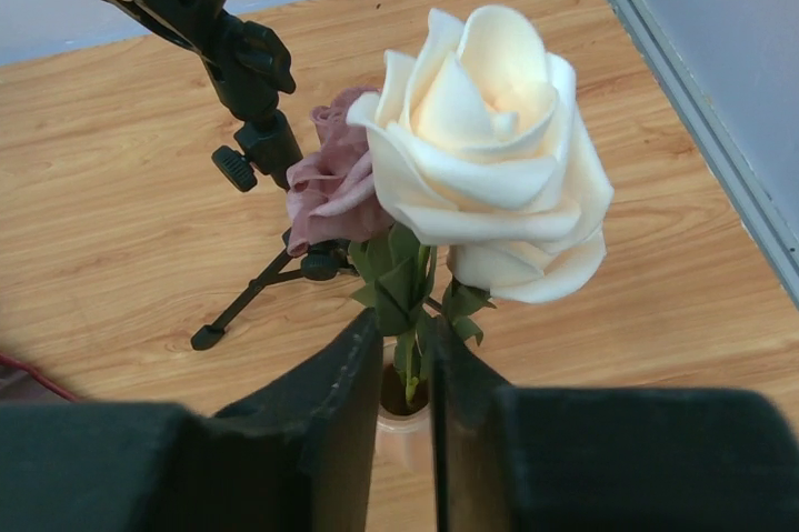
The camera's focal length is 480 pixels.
Prompt: Which horizontal direction does the black tripod at (239, 48) take toward the cream rose at (491, 181) in this image, right or left?
[A] left
[B] right
Response: [B] right

Prompt: If the cream rose at (491, 181) is the reference, is the vase at (402, 431) closer to the camera or farther away?
[A] closer
[B] farther
Response: [B] farther

Prompt: What horizontal direction, left or right, takes the black tripod at (239, 48) to the vase at (402, 431) in this picture?
[A] left
[B] right
Response: [B] right

Prompt: i'm wondering: would 10 centimeters forward take the fingertips past the black tripod at (239, 48)?
[A] No
[B] Yes
Response: [B] Yes

Prompt: In image coordinates, must the black tripod at (239, 48) move up or down to reach the cream rose at (491, 181)?
[A] up
[B] down
Response: [B] down

Prompt: In this photo, which way must the vase at (402, 431) travel vertically to reach the cream rose at (491, 181): up or down?
[A] up
[B] down
Response: [A] up

